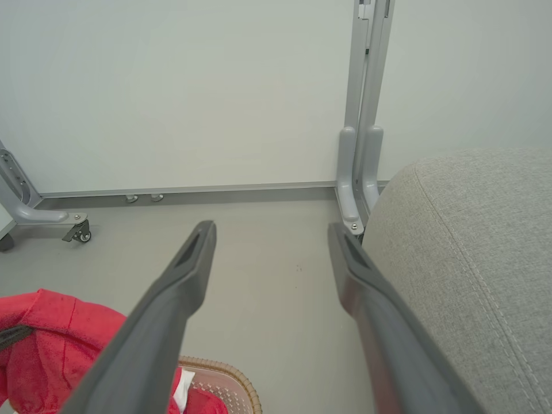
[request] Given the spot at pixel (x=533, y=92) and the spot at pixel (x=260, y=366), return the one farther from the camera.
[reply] the spot at pixel (x=533, y=92)
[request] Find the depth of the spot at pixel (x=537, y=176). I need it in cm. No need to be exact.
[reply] 30 cm
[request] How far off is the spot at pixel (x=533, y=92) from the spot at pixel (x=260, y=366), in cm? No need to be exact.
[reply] 83 cm
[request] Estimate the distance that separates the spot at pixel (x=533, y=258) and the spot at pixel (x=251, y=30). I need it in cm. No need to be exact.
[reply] 60 cm
